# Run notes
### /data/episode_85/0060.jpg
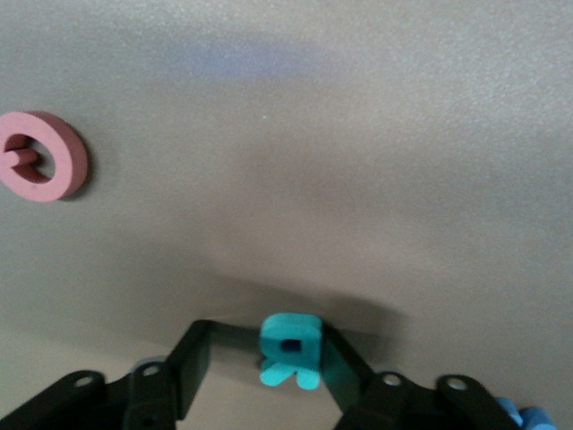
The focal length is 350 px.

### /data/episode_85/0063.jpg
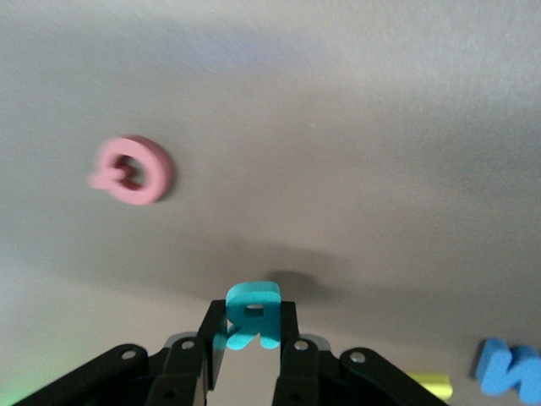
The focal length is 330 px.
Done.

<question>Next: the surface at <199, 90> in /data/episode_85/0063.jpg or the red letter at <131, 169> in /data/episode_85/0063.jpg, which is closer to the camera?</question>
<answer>surface at <199, 90> in /data/episode_85/0063.jpg</answer>
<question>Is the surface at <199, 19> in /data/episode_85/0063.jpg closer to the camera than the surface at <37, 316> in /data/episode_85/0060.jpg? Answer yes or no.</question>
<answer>Yes</answer>
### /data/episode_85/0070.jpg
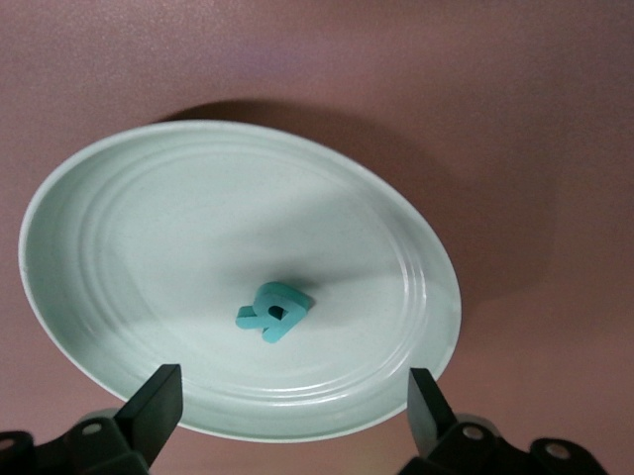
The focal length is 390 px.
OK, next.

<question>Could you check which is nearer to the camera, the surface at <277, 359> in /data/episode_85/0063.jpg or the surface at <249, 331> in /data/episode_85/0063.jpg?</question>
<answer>surface at <249, 331> in /data/episode_85/0063.jpg</answer>
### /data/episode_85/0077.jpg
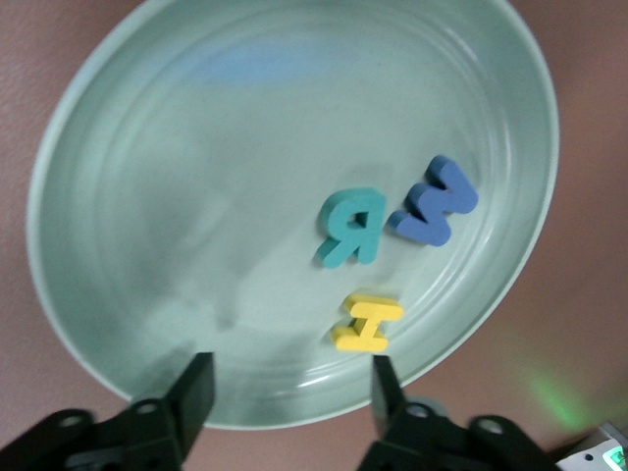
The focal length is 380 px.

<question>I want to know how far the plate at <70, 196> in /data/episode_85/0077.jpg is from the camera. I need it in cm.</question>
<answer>11.6</answer>
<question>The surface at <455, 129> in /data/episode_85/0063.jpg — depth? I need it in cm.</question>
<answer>12.6</answer>
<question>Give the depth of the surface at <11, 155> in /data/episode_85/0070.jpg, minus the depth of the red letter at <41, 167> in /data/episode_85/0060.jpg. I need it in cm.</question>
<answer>3.3</answer>
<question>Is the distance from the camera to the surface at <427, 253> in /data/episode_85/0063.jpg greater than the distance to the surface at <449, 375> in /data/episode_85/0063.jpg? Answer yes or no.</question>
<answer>No</answer>
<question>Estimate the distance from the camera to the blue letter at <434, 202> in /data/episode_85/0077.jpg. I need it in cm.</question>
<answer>16.7</answer>
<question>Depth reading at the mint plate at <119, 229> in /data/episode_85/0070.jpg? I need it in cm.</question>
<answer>17.7</answer>
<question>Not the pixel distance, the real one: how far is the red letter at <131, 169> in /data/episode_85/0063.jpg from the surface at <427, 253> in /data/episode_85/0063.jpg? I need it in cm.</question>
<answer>14.4</answer>
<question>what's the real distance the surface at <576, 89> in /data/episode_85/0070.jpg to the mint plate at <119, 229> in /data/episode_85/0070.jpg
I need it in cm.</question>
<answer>19.6</answer>
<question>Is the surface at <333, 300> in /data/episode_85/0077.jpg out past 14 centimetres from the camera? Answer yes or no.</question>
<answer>Yes</answer>
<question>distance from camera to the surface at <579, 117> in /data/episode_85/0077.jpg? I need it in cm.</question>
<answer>18.7</answer>
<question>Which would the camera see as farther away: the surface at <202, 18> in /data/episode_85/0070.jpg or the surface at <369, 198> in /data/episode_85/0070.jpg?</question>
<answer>surface at <369, 198> in /data/episode_85/0070.jpg</answer>
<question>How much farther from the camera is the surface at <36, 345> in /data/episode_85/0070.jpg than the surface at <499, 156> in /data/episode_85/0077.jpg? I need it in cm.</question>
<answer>7.2</answer>
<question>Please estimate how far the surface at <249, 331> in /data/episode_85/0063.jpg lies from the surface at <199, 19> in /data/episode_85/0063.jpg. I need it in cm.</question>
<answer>13.4</answer>
